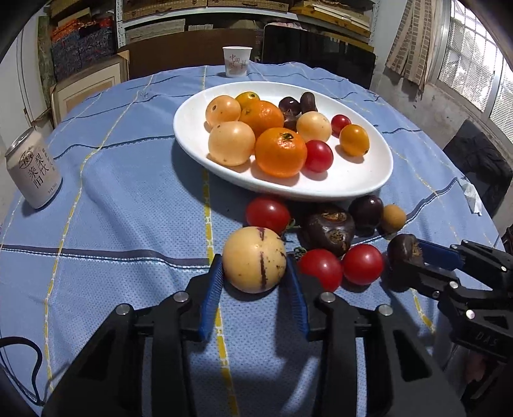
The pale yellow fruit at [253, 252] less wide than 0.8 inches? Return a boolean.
False

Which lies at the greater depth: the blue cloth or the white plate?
The white plate

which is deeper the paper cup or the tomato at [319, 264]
The paper cup

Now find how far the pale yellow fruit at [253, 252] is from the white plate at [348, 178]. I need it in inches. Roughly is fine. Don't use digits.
Five inches

